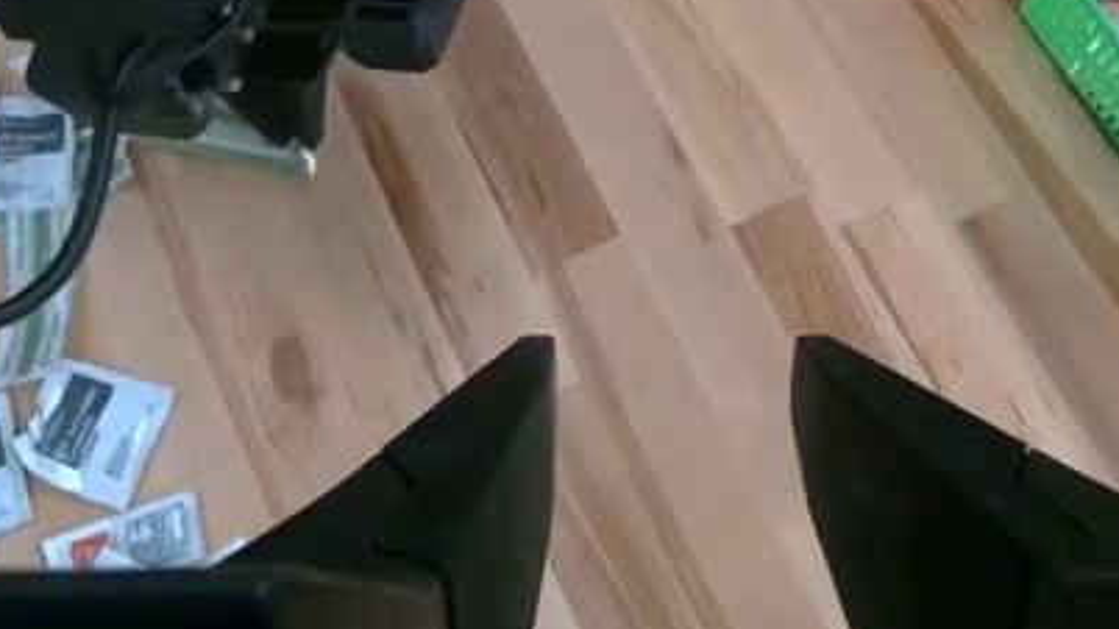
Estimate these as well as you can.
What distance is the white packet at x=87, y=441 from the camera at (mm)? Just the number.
370
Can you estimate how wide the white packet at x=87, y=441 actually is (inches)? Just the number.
2.1
